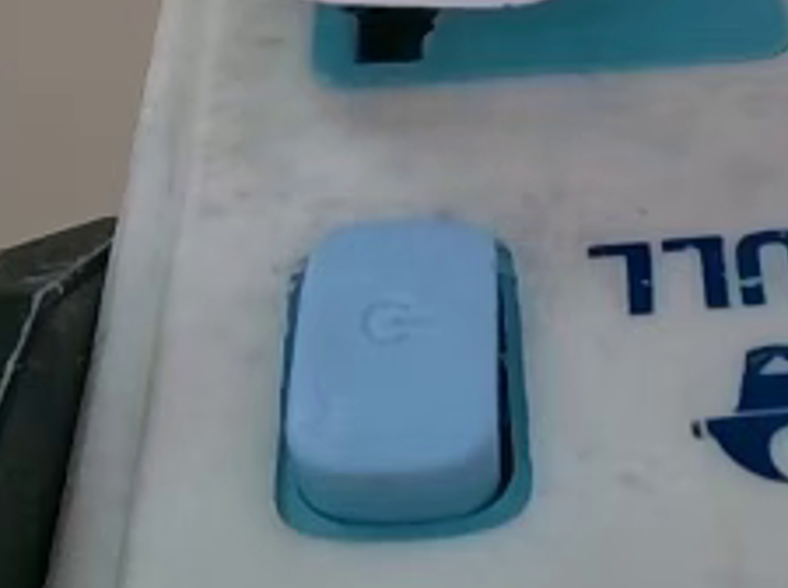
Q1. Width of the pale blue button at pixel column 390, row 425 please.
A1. It's about 0.011 meters across.

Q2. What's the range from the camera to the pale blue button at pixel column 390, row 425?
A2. I'd say 0.069 meters.

